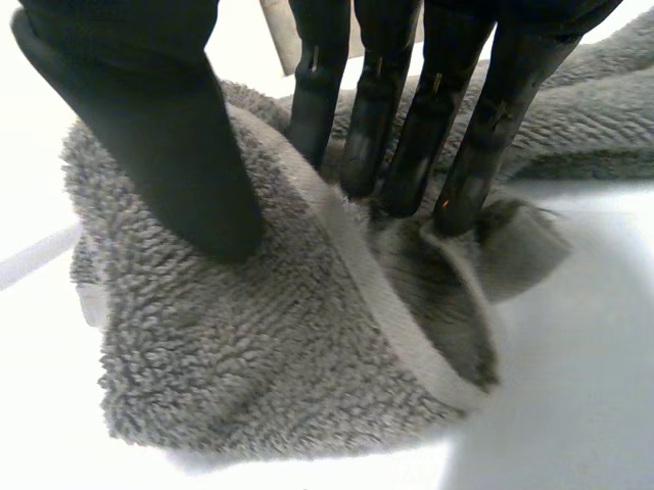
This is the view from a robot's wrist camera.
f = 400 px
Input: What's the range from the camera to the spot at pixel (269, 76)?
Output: 0.835 meters.
